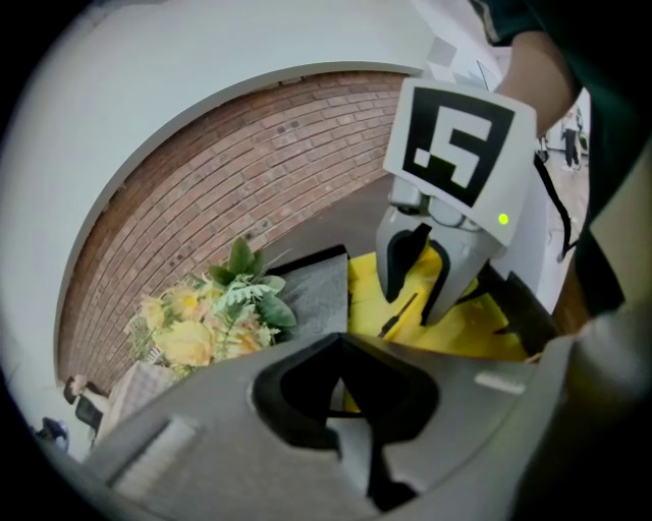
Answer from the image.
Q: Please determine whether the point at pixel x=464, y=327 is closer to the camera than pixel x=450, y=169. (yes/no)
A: no
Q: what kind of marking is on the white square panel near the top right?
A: it has a black and white square marker pattern, like a blocky code.
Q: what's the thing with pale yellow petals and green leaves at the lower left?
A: a bunch of flowers
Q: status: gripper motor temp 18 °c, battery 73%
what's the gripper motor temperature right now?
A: the gripper motor is at 18 °c.
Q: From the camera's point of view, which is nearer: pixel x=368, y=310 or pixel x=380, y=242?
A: pixel x=380, y=242
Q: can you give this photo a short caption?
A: a gripper reaches over a bright yellow surface in front of a curved brick wall.
